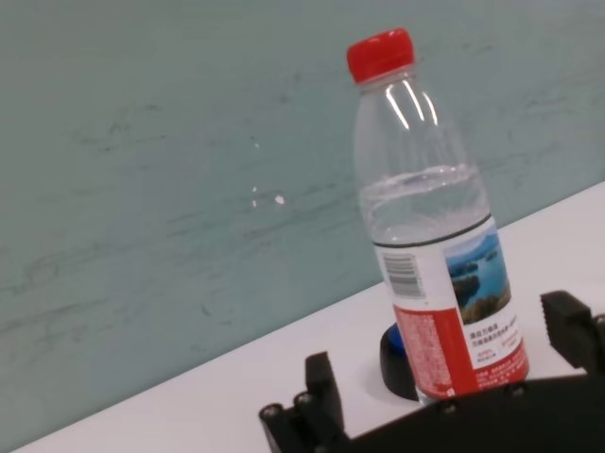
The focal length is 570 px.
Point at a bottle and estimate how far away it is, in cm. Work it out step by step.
Pixel: (423, 198)
Opposite edges: (368, 231), (486, 196)
Apparent size = sqrt((486 - 368)**2 + (231 - 196)**2) = 123 px
Real size ~ 6.2 cm
Depth = focal length * real size / apparent size = 570 * 6.2 / 123 = 28.7 cm
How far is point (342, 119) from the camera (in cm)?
58.7
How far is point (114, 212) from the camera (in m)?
0.507
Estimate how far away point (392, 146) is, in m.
0.282
